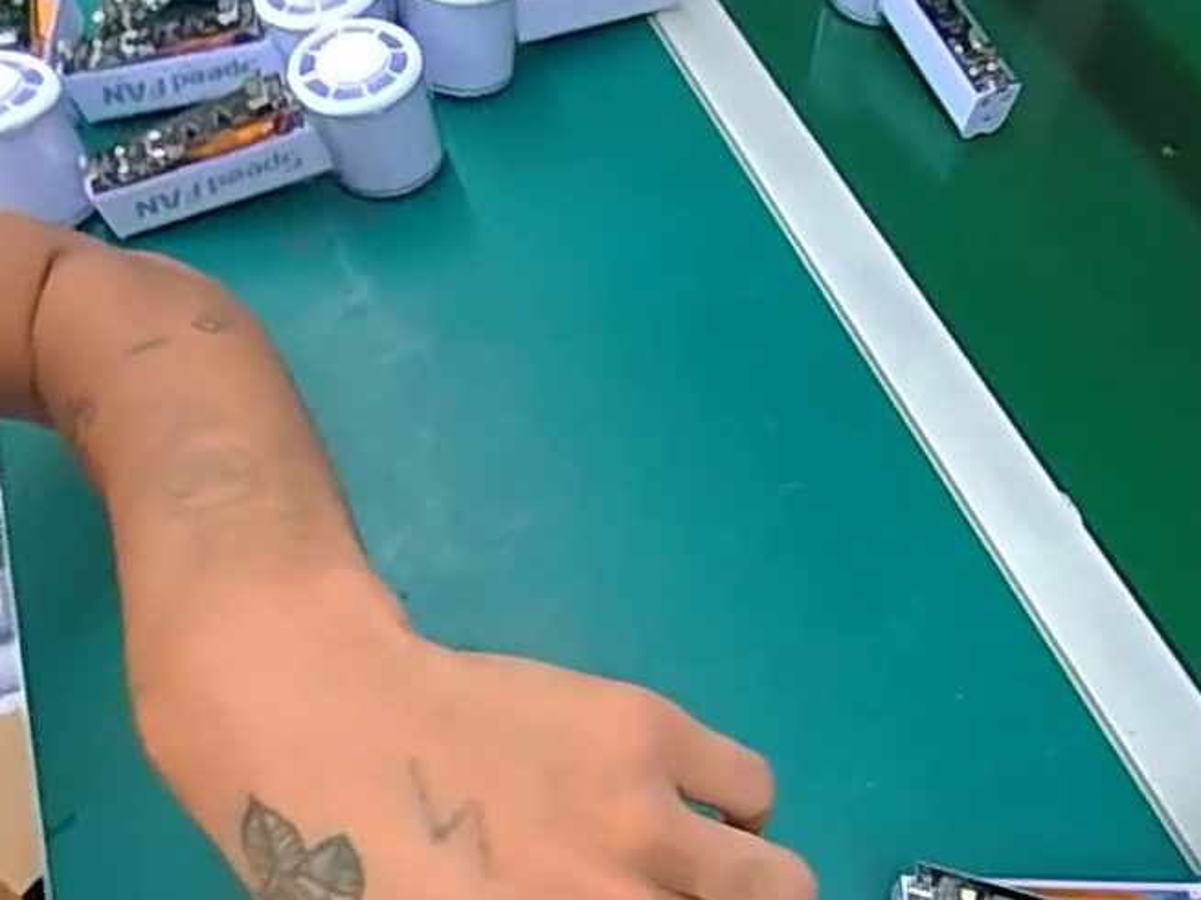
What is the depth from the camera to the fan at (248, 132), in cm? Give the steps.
Edges: (84, 179), (439, 127)
Actual size parallel to the image plane: about 16.0 cm
Size in pixels = sqrt((439 - 84)^2 + (179 - 127)^2) = 359 px
Focal length: about 1040 px
Depth = focal length * actual size / size in pixels = 1040 * 16.0 / 359 = 46.4 cm
